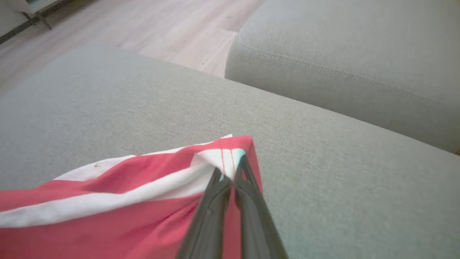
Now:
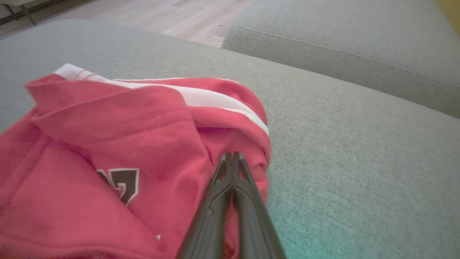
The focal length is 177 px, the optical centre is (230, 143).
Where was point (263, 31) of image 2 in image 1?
[265, 50]
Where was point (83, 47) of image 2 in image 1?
[101, 91]
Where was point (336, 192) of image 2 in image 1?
[303, 253]
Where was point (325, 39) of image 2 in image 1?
[327, 59]
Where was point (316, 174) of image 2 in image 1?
[290, 237]
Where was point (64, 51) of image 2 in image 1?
[86, 96]
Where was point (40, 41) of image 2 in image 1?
[62, 80]
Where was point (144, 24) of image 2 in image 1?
[152, 22]
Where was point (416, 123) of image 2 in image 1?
[391, 179]
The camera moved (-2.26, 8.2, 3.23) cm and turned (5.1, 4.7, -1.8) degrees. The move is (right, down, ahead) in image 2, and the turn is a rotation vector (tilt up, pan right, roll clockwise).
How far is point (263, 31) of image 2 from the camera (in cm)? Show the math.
Same point in image 1: (265, 50)
Lens distortion: small
Without the rotation = (265, 50) rotated by (-5.1, -4.7, 1.8) degrees = (252, 71)
Disparity in y = 71 - 31 = 40 px
Pixels from centre = 71 - 143 = -72 px
Depth = (focal length * move down - pixels from centre * move ahead) / disparity = (177 * 8.2 - (-72) * 3.23) / 40 = (1451.4 - (-232.56)) / 40 = 1683.96 / 40 = 42.1 cm
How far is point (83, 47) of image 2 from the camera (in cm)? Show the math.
Same point in image 1: (101, 91)
Lens distortion: too large to triangulate
Depth ≈ 28.4 cm
